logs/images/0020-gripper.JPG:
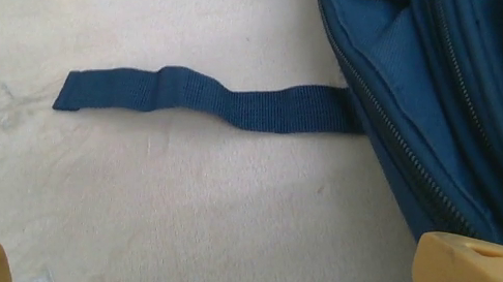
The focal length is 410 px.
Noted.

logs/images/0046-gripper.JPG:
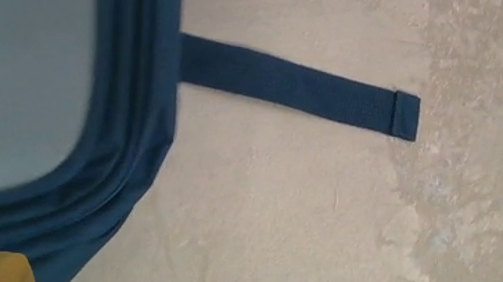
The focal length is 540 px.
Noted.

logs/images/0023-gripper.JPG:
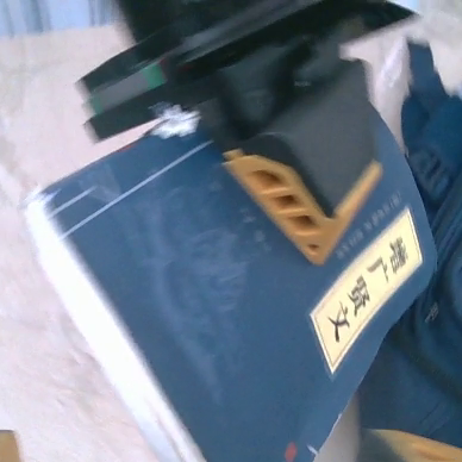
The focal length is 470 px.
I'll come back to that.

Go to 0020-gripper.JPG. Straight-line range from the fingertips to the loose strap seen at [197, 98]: 10.0 cm.
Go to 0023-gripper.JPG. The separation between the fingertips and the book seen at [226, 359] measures 5.3 cm.
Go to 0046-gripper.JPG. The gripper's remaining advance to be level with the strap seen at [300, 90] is 17.3 cm.
